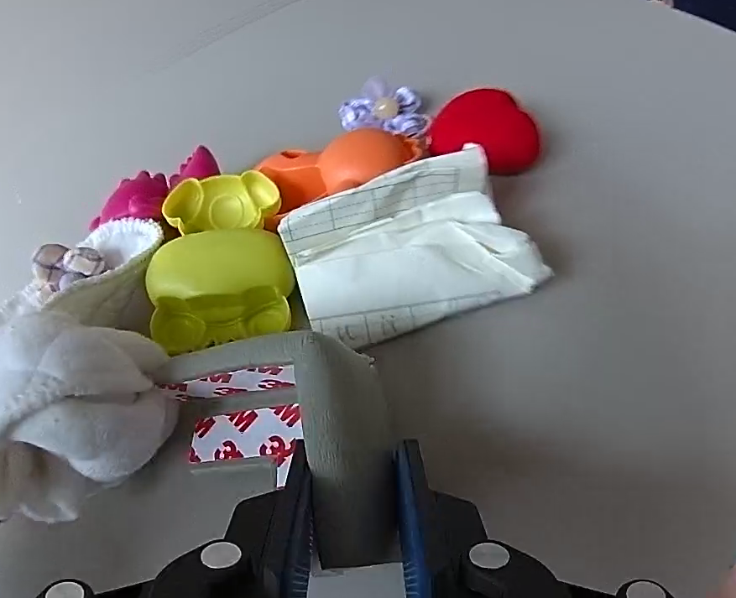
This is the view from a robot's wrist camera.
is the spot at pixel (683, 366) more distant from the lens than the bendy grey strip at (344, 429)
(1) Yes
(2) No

(1)

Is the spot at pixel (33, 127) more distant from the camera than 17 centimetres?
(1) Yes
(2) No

(1)

